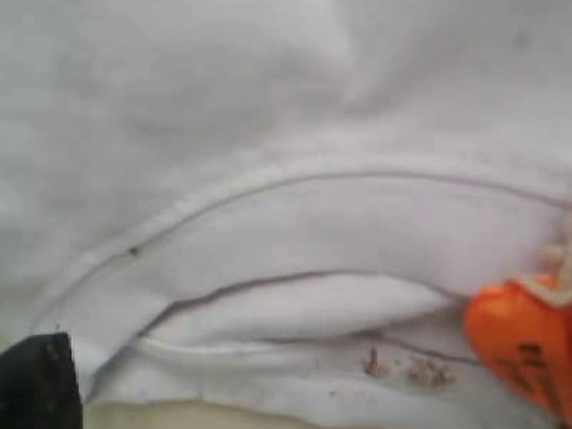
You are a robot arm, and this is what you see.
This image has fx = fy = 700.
- Please report the distance between the lens and point (9, 298).
- 0.161 m
- For this photo, is point (524, 376) or point (113, 319) closer to the camera?
- Point (524, 376)
- What distance separates point (9, 298) from point (53, 262)?
- 0.016 m
- How far back from the lens is point (359, 308)?
- 0.124 m
- Which object has the greater depth, point (353, 148) or point (53, 262)?
- Point (53, 262)
- What distance separates point (501, 402) from the camera?
- 0.129 m
- Tell me how far it is between point (359, 308) and point (501, 402).
- 0.033 m
